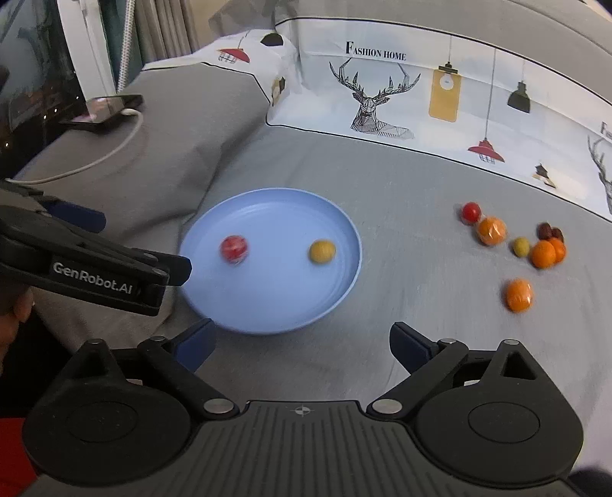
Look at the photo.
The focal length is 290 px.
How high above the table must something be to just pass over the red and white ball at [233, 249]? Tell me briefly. Its top is 29 millimetres up.
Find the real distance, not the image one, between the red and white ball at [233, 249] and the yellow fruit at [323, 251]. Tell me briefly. Best guess: 96 millimetres.
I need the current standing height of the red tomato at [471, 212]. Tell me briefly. It's 21 millimetres tall.
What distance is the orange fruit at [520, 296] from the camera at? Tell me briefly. Roughly 250 millimetres.
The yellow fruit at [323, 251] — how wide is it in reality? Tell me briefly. My estimate is 28 millimetres.
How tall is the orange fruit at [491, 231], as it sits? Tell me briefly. It stands 31 millimetres high.
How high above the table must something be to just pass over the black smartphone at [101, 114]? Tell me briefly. Its top is 181 millimetres up.
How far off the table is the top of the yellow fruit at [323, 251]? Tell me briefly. It reaches 22 millimetres.
